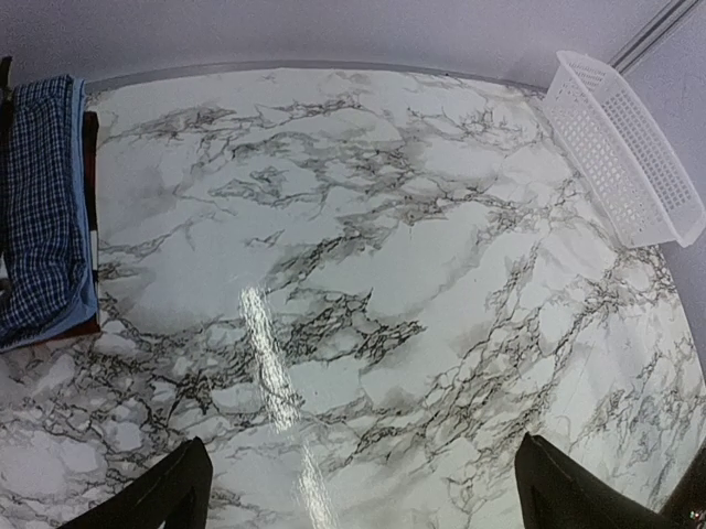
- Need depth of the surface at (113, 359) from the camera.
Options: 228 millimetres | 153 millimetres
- 228 millimetres
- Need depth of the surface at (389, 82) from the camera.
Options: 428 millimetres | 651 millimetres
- 428 millimetres
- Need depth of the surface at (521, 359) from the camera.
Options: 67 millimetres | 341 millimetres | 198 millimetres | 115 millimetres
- 341 millimetres
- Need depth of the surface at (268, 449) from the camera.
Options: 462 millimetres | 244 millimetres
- 244 millimetres
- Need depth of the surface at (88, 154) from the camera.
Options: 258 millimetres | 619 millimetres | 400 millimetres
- 258 millimetres
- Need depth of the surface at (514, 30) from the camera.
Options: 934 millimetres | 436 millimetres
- 436 millimetres
